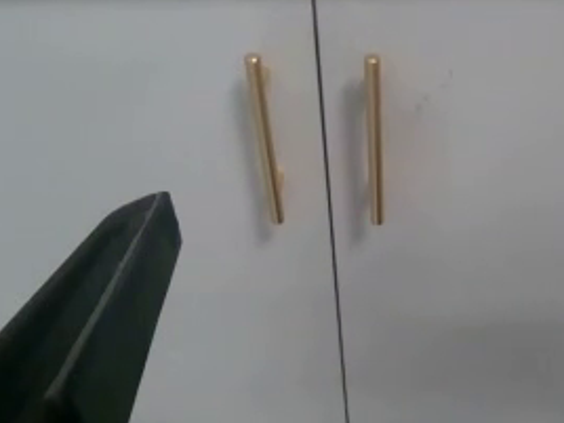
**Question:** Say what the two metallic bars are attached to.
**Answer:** The two gold bars are attached to the front of pale cupboard doors, one on each side of the gap.

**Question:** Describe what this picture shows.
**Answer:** A close view of two pale grey-white cupboard doors with gold bar handles, with a dark gripper finger reaching in from the lower left.

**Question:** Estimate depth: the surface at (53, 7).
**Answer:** 454 mm

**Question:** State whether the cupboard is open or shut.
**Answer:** Shut

